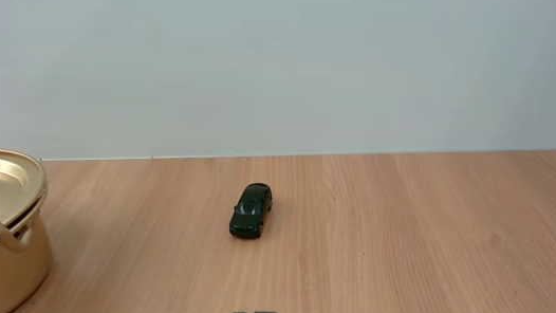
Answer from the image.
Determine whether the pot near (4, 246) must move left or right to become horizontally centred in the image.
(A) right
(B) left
A
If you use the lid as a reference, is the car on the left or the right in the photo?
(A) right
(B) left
A
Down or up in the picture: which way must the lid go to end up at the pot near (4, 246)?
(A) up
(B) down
B
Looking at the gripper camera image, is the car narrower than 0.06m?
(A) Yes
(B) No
A
